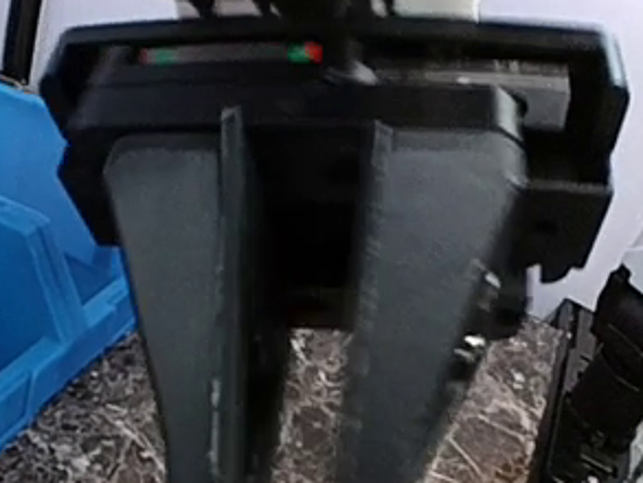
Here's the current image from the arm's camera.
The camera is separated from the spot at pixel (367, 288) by 9.9 cm.
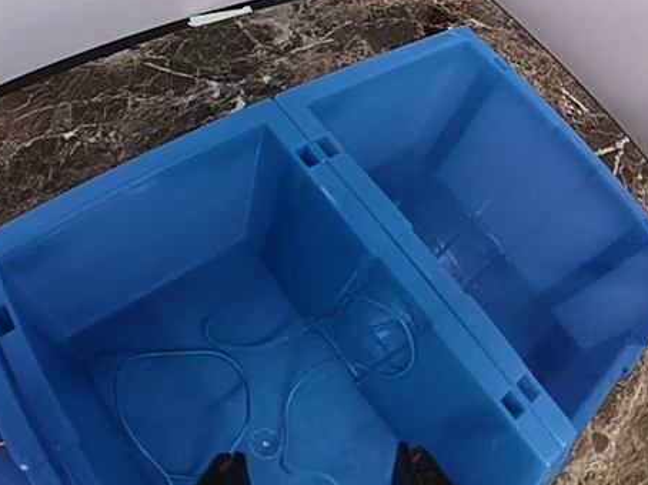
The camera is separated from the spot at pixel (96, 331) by 25.6 cm.
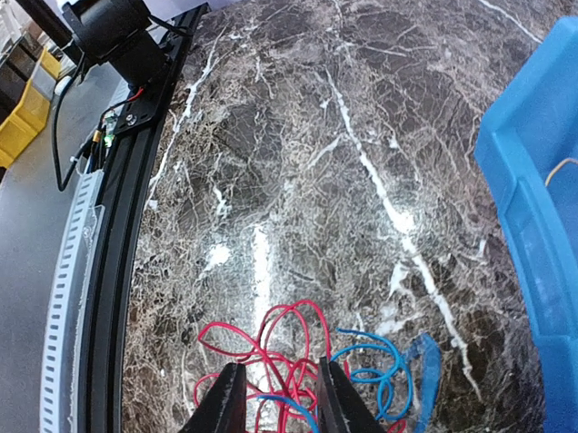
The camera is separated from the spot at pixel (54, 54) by 62.2 cm.
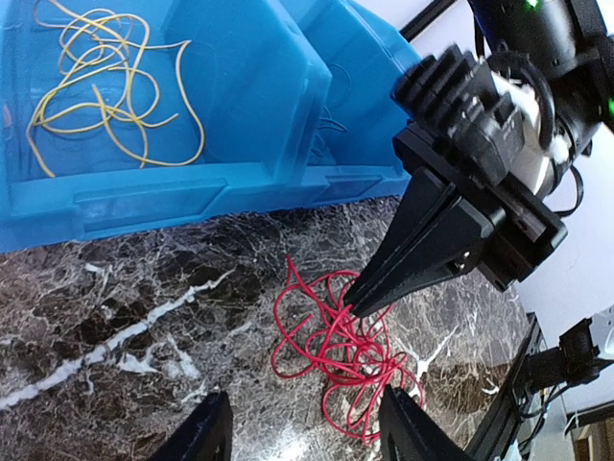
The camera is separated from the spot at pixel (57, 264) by 14.0 cm.
